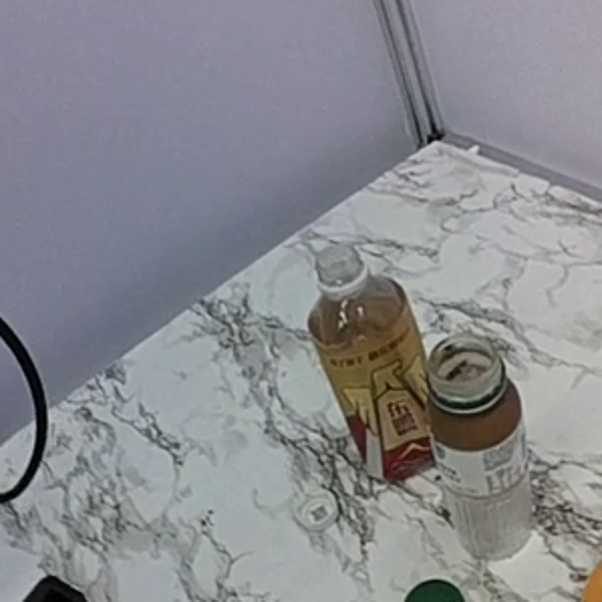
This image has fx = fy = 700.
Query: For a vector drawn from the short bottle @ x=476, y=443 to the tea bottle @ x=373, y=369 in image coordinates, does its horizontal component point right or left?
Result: left
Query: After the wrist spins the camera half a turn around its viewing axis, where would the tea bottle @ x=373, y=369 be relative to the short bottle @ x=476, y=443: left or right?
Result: right
